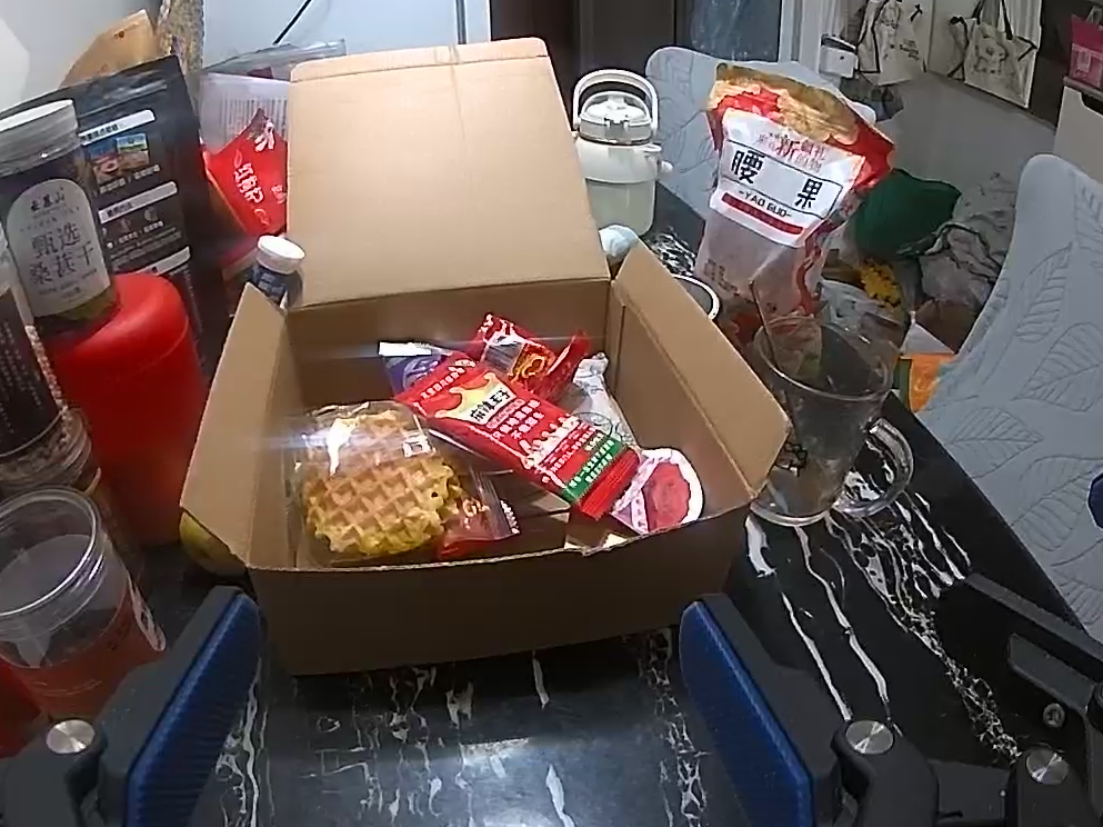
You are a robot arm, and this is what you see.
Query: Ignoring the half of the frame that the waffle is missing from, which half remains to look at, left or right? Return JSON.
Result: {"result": "left"}
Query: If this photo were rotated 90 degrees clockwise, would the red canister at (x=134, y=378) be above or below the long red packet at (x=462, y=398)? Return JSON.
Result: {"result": "above"}
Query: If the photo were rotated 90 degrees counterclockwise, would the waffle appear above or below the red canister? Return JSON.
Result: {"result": "above"}
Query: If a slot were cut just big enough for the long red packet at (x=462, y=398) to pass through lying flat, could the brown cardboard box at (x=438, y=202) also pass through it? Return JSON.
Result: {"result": "no"}
